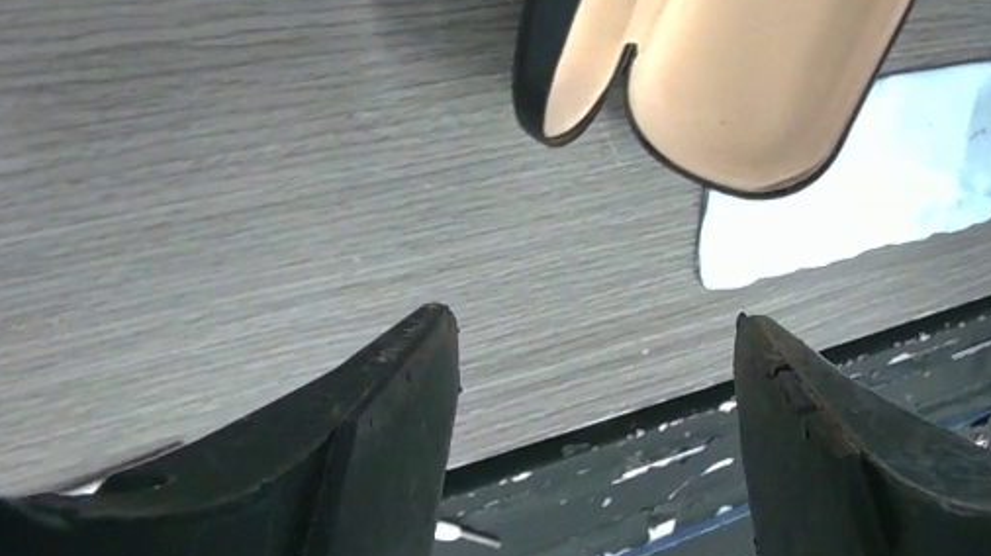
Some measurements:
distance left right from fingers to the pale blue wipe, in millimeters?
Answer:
right: 113 millimeters
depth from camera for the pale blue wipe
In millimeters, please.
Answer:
approximately 308 millimeters
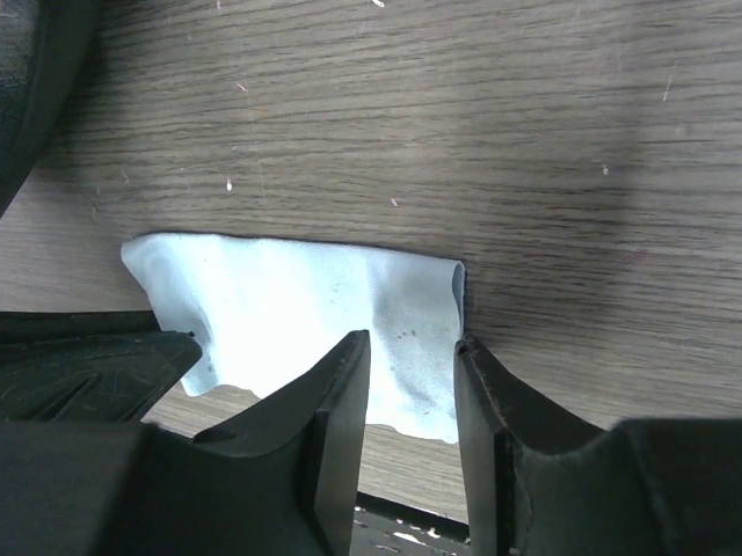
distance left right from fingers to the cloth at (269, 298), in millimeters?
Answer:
left: 49 millimeters
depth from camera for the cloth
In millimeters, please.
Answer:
approximately 176 millimeters
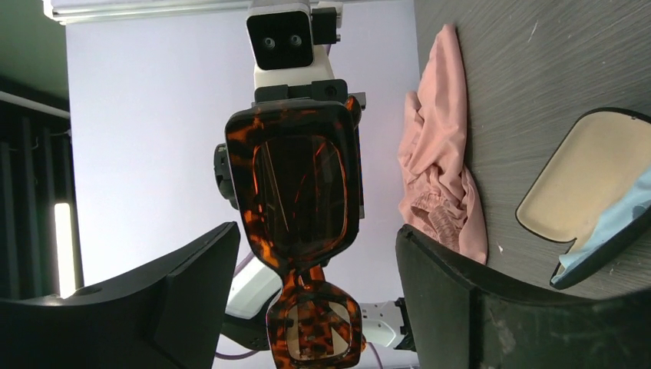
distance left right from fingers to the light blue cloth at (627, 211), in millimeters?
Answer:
right: 231 millimeters
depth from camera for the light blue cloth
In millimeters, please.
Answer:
approximately 245 millimeters
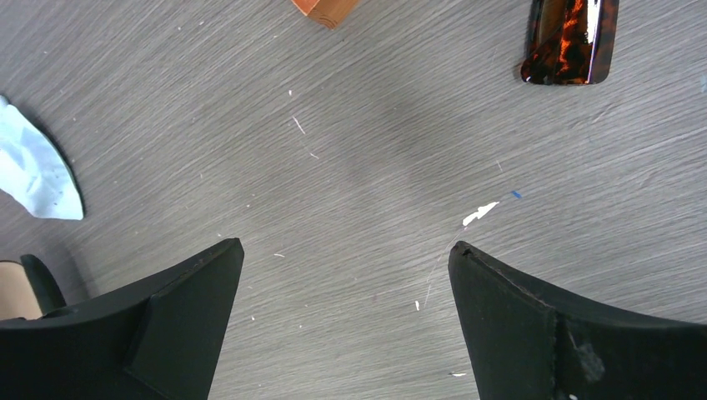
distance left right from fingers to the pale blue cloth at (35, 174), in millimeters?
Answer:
left: 311 millimeters
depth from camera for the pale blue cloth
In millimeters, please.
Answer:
approximately 357 millimeters
